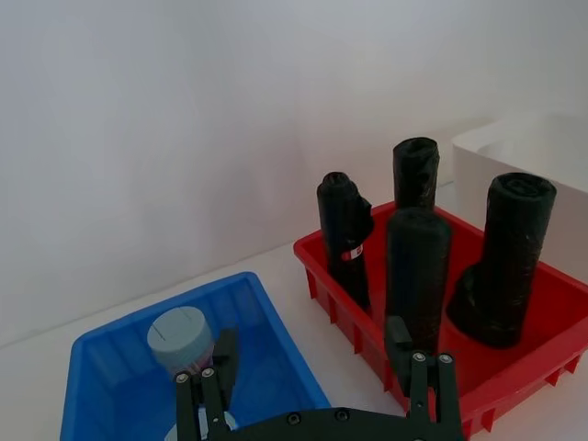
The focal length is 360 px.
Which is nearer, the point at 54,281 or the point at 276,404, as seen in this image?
the point at 276,404

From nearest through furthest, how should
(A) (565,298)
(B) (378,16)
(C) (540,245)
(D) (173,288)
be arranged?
1. (C) (540,245)
2. (A) (565,298)
3. (B) (378,16)
4. (D) (173,288)

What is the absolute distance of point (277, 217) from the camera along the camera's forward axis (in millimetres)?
501

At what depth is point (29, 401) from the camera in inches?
14.15

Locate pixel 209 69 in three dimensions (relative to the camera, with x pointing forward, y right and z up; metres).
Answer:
(0.386, -0.093, 0.156)

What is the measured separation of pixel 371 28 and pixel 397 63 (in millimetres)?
62

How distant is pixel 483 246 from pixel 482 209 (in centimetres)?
17.9

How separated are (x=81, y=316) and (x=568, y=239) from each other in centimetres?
55.3

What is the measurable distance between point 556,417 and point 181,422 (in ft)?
0.98

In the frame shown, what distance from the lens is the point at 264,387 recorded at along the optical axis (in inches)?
13.13

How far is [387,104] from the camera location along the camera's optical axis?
0.50 m

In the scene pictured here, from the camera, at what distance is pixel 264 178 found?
0.47m

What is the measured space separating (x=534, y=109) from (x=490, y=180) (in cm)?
30.3

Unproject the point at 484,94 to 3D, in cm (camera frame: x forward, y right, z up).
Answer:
(56.2, 29.6, 19.0)

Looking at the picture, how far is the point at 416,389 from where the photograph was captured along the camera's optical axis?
141 millimetres

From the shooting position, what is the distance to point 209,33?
0.37 metres

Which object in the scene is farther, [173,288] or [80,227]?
[173,288]

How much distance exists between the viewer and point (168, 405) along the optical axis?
332mm

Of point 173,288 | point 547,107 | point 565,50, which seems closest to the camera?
point 173,288

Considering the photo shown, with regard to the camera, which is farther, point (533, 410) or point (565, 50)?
point (565, 50)

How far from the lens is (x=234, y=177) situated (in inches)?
17.71

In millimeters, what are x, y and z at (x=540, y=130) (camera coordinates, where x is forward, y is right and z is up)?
(527, 360, 124)

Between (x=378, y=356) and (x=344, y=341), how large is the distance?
2.50 inches
